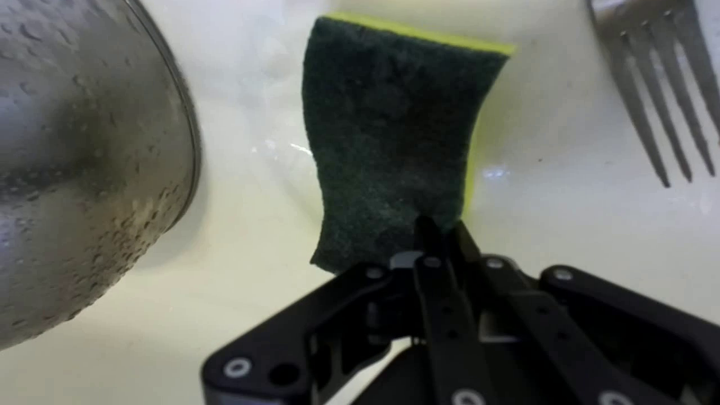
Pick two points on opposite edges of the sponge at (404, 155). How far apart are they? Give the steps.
Real size ≈ 6.2 cm
Opposite edges: (308, 136), (468, 168)
Apparent size = √((468 − 308)² + (168 − 136)²) = 163 px
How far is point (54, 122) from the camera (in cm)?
13.8
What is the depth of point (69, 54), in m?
0.144
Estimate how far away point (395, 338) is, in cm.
12.6
